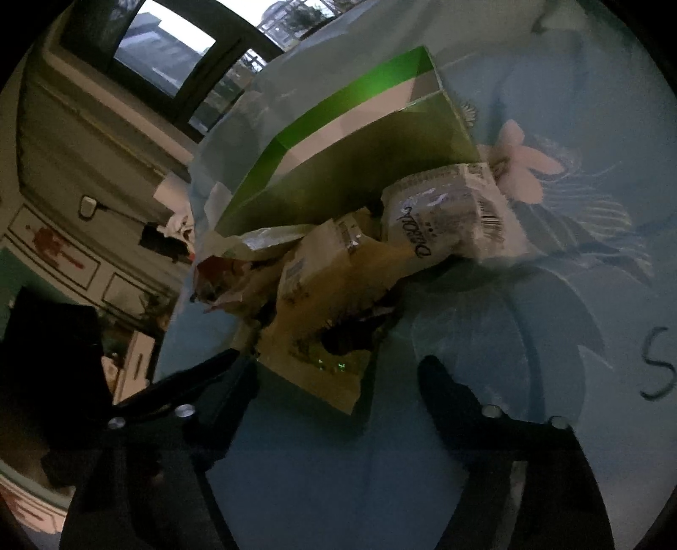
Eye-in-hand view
Tell me which of the silvery wrapped snack at (444, 215) and the point at (147, 125) is more distant from the lens.
point at (147, 125)
From where the camera is, is the yellow packet at (321, 368) the more distant one compared to the open green box at (338, 105)?
no
How far is the point at (150, 275) from me, looking through this camera in millimeters? A rough figure will do. Digits only.
1961
